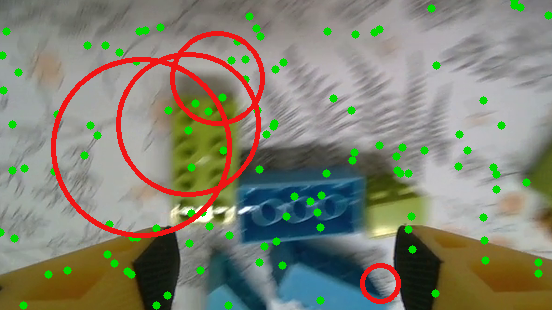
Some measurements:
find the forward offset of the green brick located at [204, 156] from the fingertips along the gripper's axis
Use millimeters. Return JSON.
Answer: {"estimate_mm": 77}
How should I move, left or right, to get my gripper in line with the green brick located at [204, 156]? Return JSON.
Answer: {"estimate": "left"}
